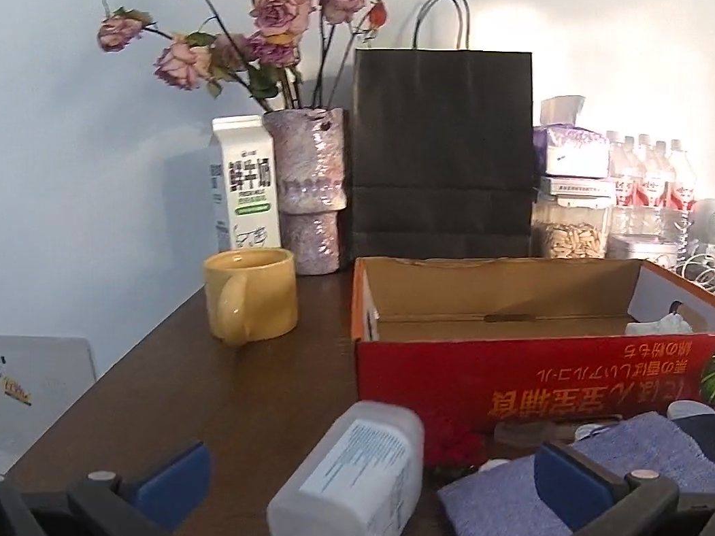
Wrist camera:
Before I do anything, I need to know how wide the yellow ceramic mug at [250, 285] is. Roughly 9.1 cm.
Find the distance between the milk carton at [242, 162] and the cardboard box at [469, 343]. Roughly 44.7 cm.
